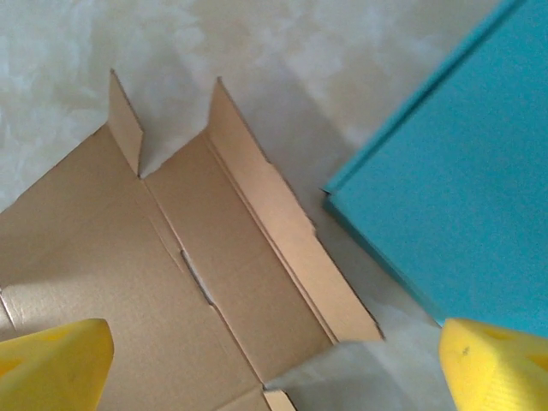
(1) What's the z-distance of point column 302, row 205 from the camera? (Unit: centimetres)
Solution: 19.7 cm
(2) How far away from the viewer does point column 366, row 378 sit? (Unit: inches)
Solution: 7.3 in
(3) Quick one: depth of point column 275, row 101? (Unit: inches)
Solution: 8.0 in
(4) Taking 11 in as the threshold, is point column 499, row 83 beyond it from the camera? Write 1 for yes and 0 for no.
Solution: 0
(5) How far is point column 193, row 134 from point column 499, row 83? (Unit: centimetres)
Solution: 16.7 cm
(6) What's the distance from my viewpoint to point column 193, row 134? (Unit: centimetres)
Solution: 21.7 cm
